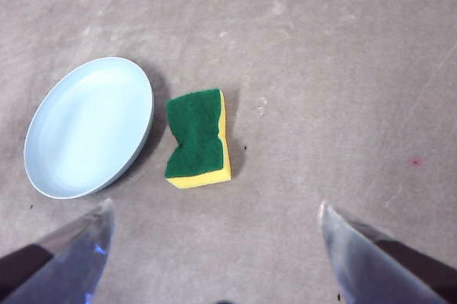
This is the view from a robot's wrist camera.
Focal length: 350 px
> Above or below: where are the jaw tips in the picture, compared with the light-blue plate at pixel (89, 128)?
below
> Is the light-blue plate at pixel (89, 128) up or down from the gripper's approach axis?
down
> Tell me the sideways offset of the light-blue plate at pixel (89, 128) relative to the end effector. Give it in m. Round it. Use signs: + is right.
-0.17
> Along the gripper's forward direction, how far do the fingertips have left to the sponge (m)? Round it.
0.21
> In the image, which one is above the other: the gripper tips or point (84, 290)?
the gripper tips
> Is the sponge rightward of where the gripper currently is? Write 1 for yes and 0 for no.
0
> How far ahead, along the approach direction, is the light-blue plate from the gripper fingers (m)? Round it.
0.34
